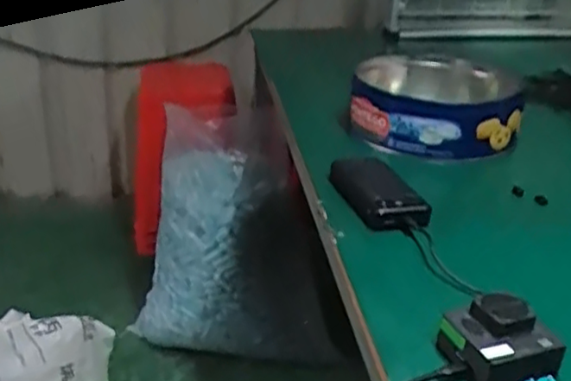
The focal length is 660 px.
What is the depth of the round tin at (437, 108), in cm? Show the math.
Opposite edges: (351, 98), (522, 117)
Actual span ≈ 26.0 cm
Apparent span = √((522 - 351)² + (117 - 98)²) = 172 px
Distance from the camera = focal length · actual span / apparent span = 660 · 26.0 / 172 = 99.8 cm
